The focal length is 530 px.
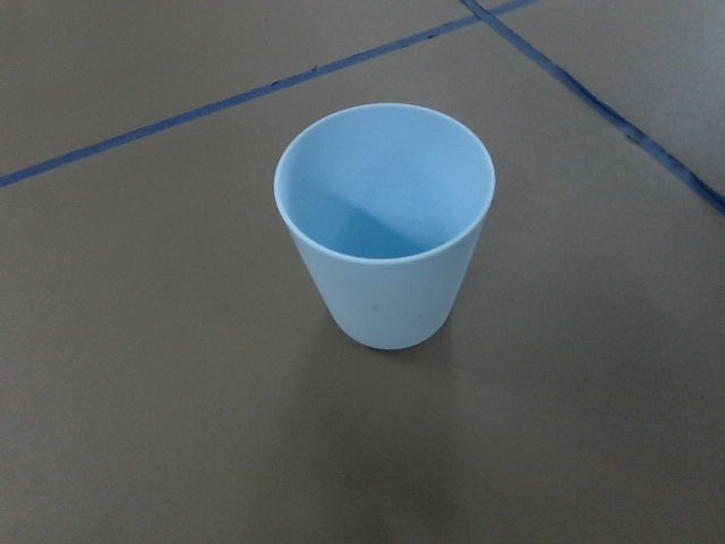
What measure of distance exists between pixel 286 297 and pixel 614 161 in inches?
7.43

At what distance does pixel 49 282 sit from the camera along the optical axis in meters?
0.309

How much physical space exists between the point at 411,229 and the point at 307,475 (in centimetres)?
12.3

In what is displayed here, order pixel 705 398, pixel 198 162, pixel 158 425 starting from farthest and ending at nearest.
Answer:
pixel 198 162, pixel 158 425, pixel 705 398

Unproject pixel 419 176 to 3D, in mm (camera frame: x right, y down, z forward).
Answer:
(24, -42, 222)

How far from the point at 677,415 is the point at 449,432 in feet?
0.321

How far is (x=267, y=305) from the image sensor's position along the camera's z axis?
27.9 centimetres

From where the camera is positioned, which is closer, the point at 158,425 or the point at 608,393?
the point at 608,393

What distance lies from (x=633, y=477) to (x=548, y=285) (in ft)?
0.300

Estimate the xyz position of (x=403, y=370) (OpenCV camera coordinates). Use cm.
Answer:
(2.0, 4.6, 25.4)

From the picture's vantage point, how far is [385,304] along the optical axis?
203mm

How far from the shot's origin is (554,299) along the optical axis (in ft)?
0.836

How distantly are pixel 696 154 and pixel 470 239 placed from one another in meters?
0.169

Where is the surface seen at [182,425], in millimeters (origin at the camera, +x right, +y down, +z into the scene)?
(-89, 74, 261)

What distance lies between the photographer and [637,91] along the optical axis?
0.294 m

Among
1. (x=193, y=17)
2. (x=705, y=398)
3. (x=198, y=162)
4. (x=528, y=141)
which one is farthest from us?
(x=193, y=17)

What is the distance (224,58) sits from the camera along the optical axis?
360 mm

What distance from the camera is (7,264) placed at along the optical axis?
320mm

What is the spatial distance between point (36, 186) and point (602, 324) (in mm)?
347

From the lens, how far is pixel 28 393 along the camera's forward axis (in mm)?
281

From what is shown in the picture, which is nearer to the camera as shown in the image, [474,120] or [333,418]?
[333,418]

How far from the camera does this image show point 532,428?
0.767ft
